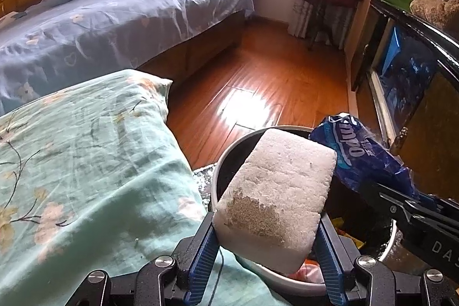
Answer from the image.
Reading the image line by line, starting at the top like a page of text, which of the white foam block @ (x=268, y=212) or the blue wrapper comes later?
the white foam block

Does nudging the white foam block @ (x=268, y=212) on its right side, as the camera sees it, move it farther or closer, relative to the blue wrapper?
farther

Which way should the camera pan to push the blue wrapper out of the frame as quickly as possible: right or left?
left

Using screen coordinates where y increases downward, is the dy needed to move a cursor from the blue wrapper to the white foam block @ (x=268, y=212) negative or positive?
positive

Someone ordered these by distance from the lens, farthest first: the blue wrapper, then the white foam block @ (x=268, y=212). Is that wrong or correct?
correct

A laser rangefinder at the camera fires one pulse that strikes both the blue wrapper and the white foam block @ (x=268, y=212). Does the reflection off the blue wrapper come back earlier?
no

